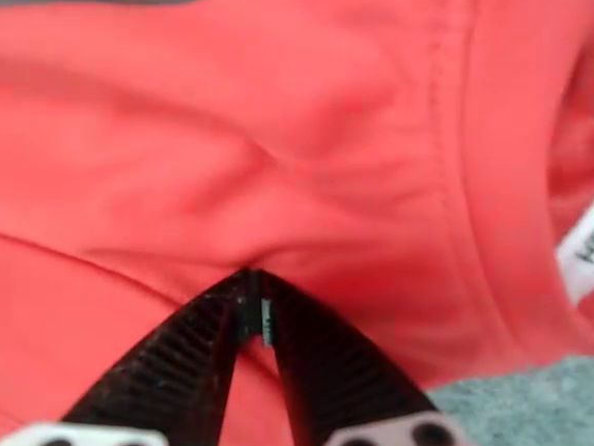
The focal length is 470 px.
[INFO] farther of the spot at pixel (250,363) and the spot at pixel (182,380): The spot at pixel (250,363).
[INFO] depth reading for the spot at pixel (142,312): 125 mm.
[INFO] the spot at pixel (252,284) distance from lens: 117 mm.
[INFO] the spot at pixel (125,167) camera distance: 111 mm.
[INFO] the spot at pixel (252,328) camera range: 119 mm.
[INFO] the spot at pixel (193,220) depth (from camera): 115 mm.
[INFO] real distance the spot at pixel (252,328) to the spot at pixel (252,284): 11 mm.
